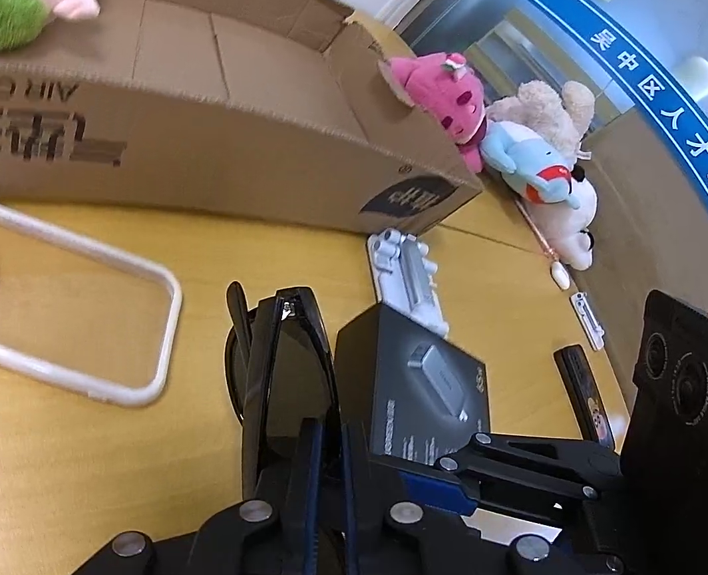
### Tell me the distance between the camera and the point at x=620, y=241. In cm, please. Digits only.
68.5

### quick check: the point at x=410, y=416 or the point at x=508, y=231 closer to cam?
point at x=410, y=416

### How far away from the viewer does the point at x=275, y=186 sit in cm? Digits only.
24.3

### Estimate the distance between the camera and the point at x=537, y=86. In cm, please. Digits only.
59.6

